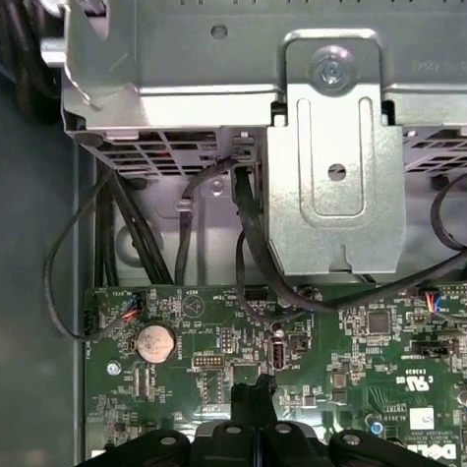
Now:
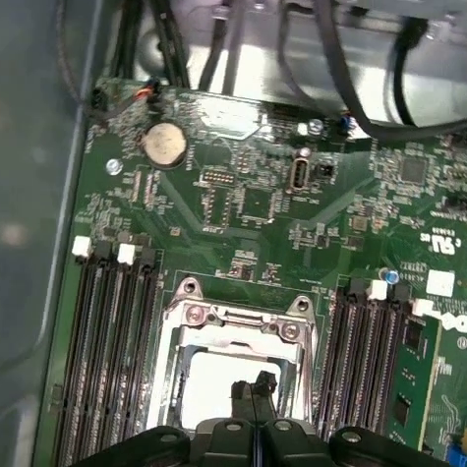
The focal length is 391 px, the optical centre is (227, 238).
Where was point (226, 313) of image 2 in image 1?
out of view
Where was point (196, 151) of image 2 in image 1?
[183, 342]
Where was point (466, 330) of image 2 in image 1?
[453, 457]
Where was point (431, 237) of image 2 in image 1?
[405, 379]
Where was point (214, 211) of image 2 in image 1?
[209, 392]
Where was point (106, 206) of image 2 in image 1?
[113, 404]
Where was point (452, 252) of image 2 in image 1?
[427, 388]
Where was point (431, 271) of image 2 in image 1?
[411, 410]
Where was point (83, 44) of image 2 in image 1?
[68, 278]
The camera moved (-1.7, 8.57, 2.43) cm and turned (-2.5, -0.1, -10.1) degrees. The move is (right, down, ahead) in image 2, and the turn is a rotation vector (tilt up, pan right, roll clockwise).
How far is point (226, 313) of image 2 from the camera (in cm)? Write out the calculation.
Same point in image 1: out of view, so can't triangulate
Depth ≈ 18.7 cm
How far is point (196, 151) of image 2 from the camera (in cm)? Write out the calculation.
Same point in image 1: (183, 342)
Lens distortion: small
Corrected for the turn = (183, 342) rotated by (2.5, 0.1, 10.1) degrees = (168, 315)
Parallax in y = 315 − 151 = 164 px
Pixels from centre = 315 − 238 = 77 px
Depth = (focal length × move down − pixels from centre × move ahead) ÷ parallax = (391 × 8.57 − 77 × 2.43) ÷ 164 = (3350.87 − 187.11) ÷ 164 = 3163.76 ÷ 164 = 19.3 cm
